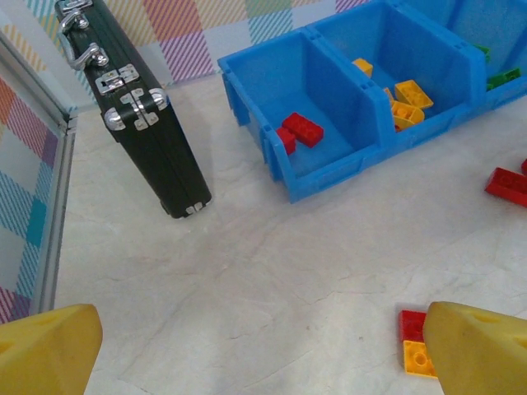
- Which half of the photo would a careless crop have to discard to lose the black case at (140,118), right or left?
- left
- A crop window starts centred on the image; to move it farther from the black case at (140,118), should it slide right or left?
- right
